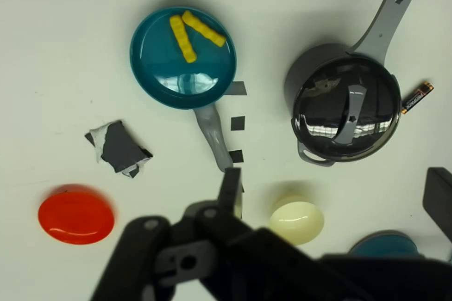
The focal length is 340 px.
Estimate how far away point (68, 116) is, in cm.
41.1
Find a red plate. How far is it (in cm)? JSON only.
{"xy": [77, 218], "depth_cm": 47.6}
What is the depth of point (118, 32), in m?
0.372
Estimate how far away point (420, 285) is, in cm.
8.6
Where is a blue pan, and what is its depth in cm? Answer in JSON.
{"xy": [155, 60], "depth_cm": 38.7}
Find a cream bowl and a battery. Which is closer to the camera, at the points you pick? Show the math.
Cream bowl: pixel (296, 223), depth ≈ 51.6 cm
Battery: pixel (417, 97), depth ≈ 43.5 cm
Compare the depths: 43.5 < 51.6
Closer to the camera: battery
